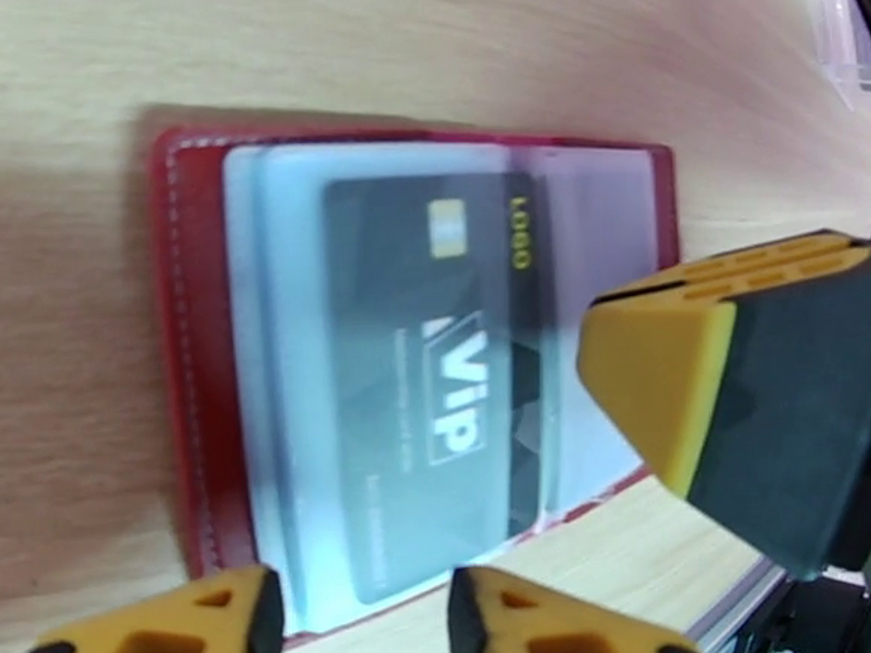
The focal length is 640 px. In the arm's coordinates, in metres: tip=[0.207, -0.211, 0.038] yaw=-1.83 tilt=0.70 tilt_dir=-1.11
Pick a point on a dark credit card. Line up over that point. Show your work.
Dark credit card: pixel (408, 382)
Where the gripper would land: (302, 540)
Offset right in the image ≈ 0.021 m
Offset up in the image ≈ 0.028 m
Image right, in the arm's axes = (cos(yaw), sin(yaw)) = (cos(-1.83), sin(-1.83)) = (-0.256, -0.967)
Image up, in the arm's axes = (-sin(yaw), cos(yaw)) = (0.967, -0.256)
Move = offset right · image right + offset up · image up = 0.021 · (-0.256, -0.967) + 0.028 · (0.967, -0.256) = (0.022, -0.027) m
New position = tip + move = (0.207, -0.211) + (0.022, -0.027) = (0.229, -0.238) m
Length of the move = √(0.022² + (-0.027)²) = 0.035 m
Lined up before the move (within 0.02 m)? 0.035 ≥ 0.02, so no
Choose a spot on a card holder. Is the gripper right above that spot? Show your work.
Card holder: pixel (196, 413)
Where the gripper would land: (302, 540)
Offset right in the image ≈ -0.016 m
Offset up in the image ≈ 0.025 m
Image right, in the arm's axes = (cos(yaw), sin(yaw)) = (cos(-1.83), sin(-1.83)) = (-0.256, -0.967)
Image up, in the arm's axes = (-sin(yaw), cos(yaw)) = (0.967, -0.256)
Move = offset right · image right + offset up · image up = -0.016 · (-0.256, -0.967) + 0.025 · (0.967, -0.256) = (0.028, 0.009) m
New position = tip + move = (0.207, -0.211) + (0.028, 0.009) = (0.235, -0.202) m
Length of the move = √(0.028² + 0.009²) = 0.029 m
Lined up (within 0.02 m)? 0.029 ≥ 0.02, so no
